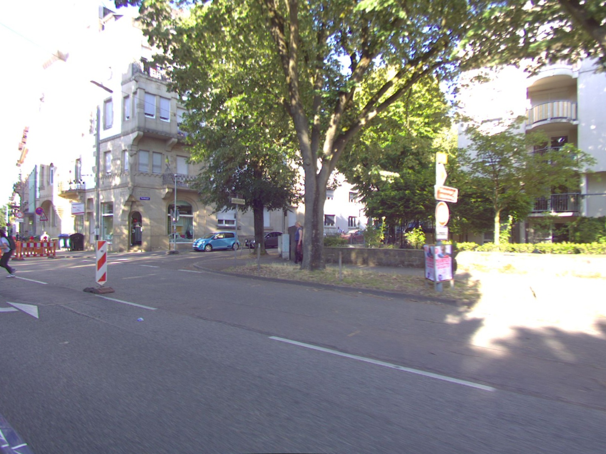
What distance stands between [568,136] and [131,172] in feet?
96.6

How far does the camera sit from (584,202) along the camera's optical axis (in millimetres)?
22150

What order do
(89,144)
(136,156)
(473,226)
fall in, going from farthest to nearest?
(89,144) > (136,156) > (473,226)

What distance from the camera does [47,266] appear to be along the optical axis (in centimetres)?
1996

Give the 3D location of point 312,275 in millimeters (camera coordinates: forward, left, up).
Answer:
(12901, -313, -1609)

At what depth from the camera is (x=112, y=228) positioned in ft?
96.7

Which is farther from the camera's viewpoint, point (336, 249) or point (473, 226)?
point (473, 226)

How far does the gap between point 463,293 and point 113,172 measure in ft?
87.0

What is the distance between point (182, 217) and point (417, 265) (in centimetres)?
2114

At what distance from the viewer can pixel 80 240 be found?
3028 cm

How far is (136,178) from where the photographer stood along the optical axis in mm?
26832

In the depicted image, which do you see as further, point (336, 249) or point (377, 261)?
point (336, 249)

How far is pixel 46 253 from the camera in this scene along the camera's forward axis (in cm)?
2303

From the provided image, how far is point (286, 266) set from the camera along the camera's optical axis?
16.4 metres

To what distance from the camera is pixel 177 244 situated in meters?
29.5

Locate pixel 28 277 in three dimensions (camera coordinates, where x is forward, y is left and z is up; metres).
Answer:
(13.78, 10.29, -1.84)

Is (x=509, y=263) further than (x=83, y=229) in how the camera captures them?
No

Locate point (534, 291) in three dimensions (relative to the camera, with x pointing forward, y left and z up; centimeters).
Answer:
(951, -566, -154)

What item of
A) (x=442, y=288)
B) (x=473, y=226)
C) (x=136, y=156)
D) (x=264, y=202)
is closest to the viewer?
(x=442, y=288)

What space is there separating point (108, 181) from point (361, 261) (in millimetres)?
22139

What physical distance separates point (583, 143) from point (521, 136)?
27.4 feet

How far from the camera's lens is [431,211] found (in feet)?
76.6

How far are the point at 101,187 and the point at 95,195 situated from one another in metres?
0.94
